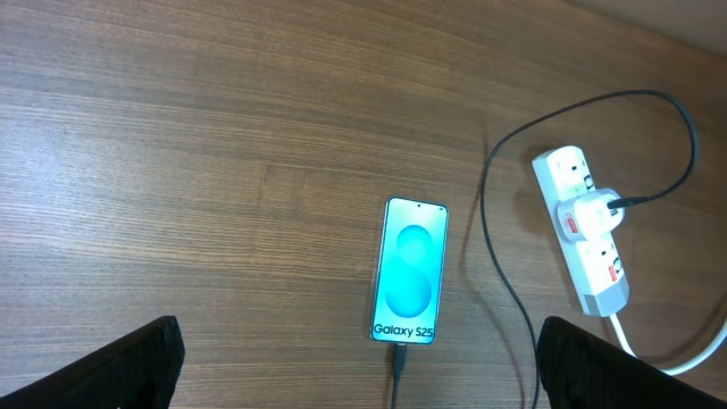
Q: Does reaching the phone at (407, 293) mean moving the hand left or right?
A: Right.
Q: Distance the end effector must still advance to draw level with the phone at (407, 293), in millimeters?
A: 228 millimeters.
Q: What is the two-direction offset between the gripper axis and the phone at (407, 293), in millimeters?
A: 44 millimeters right, 175 millimeters down.
